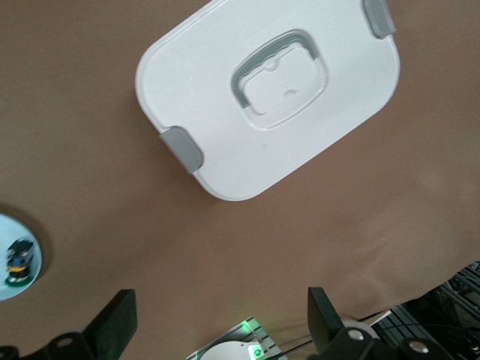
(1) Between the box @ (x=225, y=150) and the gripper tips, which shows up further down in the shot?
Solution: the gripper tips
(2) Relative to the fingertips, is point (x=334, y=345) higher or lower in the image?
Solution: lower
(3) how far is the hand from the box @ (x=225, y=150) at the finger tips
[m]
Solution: 0.252 metres
